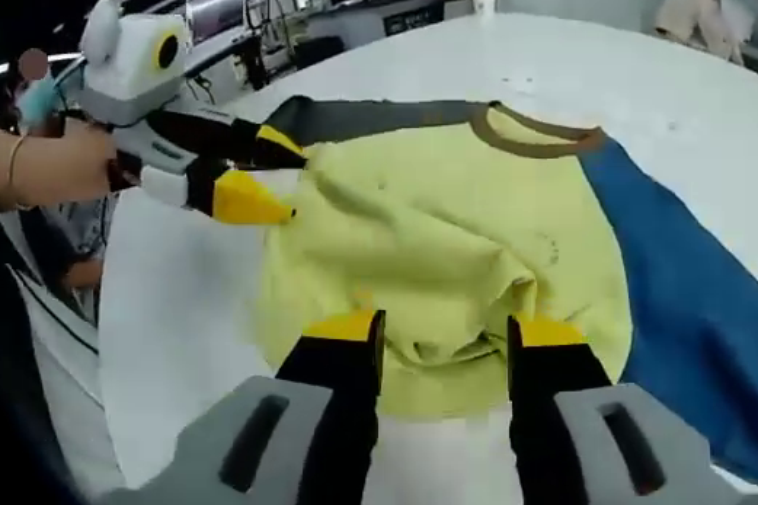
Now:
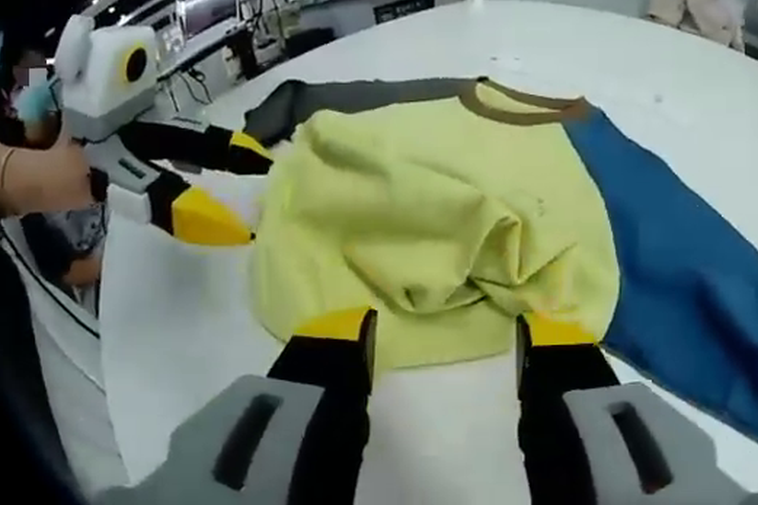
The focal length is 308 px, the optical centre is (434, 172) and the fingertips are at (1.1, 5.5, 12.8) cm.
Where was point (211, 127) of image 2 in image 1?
[238, 120]
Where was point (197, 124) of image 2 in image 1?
[223, 116]
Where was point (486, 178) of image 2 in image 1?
[498, 216]
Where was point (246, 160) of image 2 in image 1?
[273, 154]
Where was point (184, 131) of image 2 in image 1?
[210, 122]
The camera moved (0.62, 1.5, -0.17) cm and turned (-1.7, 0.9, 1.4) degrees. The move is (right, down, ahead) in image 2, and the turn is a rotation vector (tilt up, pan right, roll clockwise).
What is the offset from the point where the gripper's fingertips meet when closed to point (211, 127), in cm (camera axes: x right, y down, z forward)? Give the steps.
Same point in image 1: (238, 120)
Lens distortion: too large to triangulate
Estimated depth: about 17.1 cm
Right of the camera: about -15.4 cm
Down from the camera: about -3.2 cm
From the fingertips = (right, down, depth) - fingertips = (-15.4, -3.2, 17.1) - (1.1, 5.5, 12.8) = (-16.5, -8.7, 4.3) cm
If I closed now, would that point be between the fingertips? no
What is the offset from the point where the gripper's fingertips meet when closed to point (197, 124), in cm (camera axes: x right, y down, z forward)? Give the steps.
Same point in image 1: (223, 116)
Lens distortion: too large to triangulate
Estimated depth: about 16.6 cm
Right of the camera: about -16.6 cm
Down from the camera: about -3.4 cm
From the fingertips = (right, down, depth) - fingertips = (-16.6, -3.4, 16.6) - (1.1, 5.5, 12.8) = (-17.7, -8.9, 3.8) cm
If I closed now, would that point be between the fingertips? no
